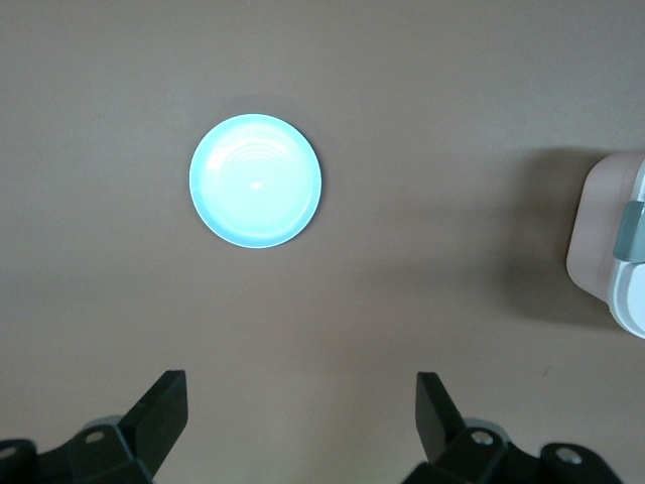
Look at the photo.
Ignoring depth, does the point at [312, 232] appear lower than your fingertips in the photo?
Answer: No.
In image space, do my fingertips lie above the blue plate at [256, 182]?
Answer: No.
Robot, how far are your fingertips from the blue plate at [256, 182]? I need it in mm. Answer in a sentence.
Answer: The distance from the fingertips to the blue plate at [256, 182] is 429 millimetres.
